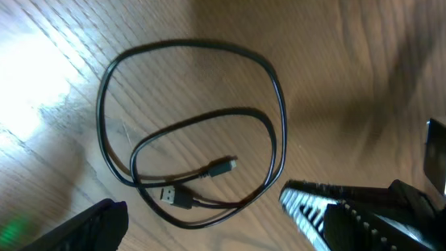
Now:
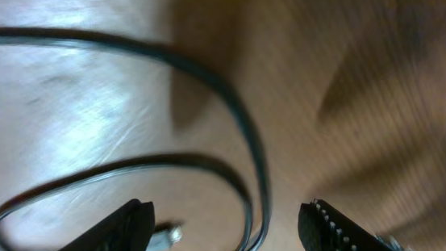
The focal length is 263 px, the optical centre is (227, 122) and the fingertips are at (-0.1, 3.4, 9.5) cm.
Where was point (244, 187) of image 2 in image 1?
[273, 125]
